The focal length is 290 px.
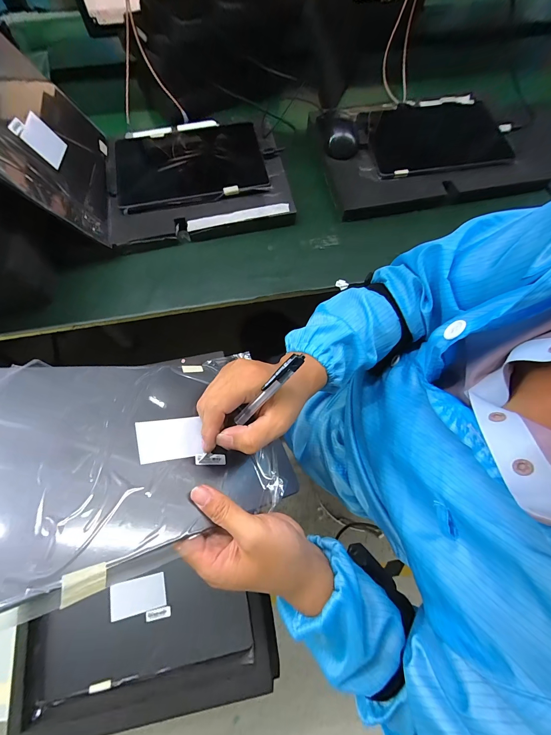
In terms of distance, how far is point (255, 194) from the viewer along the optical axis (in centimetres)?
49.4

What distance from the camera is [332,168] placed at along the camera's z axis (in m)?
0.530

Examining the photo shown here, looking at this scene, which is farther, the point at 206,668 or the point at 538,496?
the point at 206,668

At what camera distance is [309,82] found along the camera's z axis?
2.389 ft

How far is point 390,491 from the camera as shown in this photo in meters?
0.306

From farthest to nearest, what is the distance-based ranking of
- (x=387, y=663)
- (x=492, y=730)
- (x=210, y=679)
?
1. (x=210, y=679)
2. (x=387, y=663)
3. (x=492, y=730)

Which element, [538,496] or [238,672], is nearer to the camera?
[538,496]

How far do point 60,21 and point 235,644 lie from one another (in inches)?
54.30

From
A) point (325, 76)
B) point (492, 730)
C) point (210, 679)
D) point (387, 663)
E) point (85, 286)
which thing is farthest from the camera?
point (325, 76)

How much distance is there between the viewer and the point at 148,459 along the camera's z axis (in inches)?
10.02

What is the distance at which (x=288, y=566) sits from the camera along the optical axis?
0.774 ft

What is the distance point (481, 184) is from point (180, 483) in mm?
650

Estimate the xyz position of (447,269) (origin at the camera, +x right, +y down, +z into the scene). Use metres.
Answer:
(0.192, -0.109, 0.327)

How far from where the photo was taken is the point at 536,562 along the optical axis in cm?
16.6

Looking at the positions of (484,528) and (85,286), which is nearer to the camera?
(484,528)

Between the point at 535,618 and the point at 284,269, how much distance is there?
0.457 meters

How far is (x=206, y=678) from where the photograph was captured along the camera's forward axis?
13.17 inches

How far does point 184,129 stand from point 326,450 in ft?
2.119

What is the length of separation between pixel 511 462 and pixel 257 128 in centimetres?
64.1

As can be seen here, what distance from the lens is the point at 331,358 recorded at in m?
0.328

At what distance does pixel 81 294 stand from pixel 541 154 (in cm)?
83.6

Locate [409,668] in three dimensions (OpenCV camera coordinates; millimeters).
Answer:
(107, 240, 233)

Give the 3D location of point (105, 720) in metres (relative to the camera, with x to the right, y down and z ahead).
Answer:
(-0.184, 0.382, 0.316)
